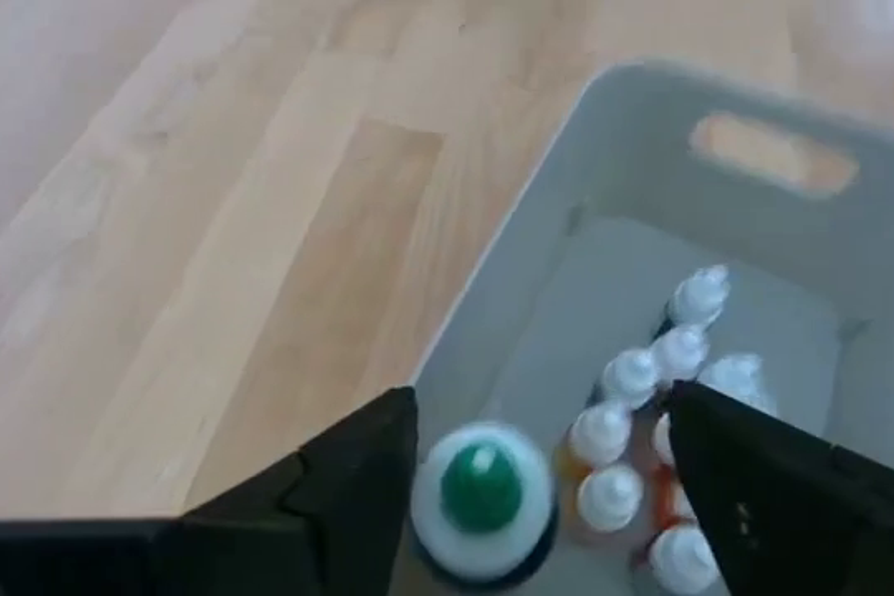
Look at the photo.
### How far do the fingertips need to slide left or right to match up with the green food coloring bottle at x=484, y=494? Report lengths in inches. Use a full sentence.
The left/right displacement of the green food coloring bottle at x=484, y=494 relative to the tool tip is 0.4 in left.

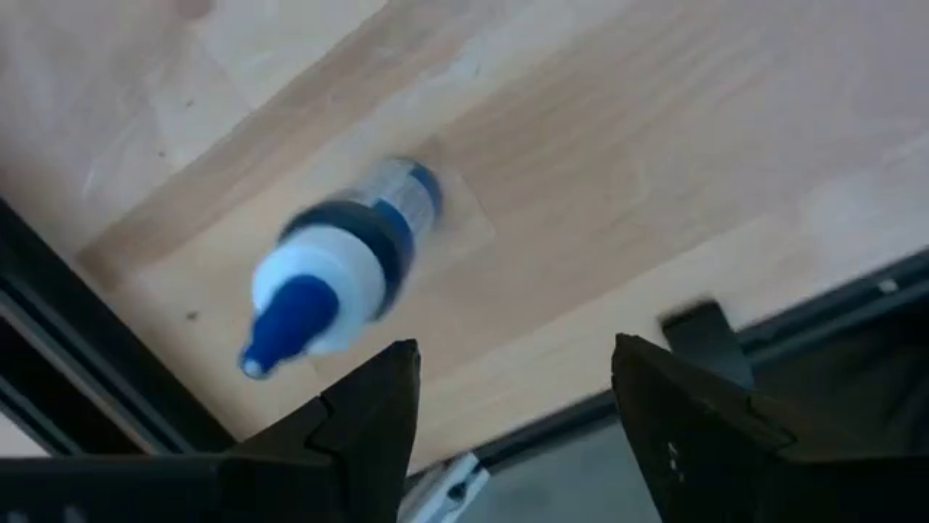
### How far do the fingertips need to slide left or right to match up with the black frame rail at x=87, y=349? Report lengths in inches. Use a full sentence.
The left/right displacement of the black frame rail at x=87, y=349 relative to the tool tip is 7.3 in left.

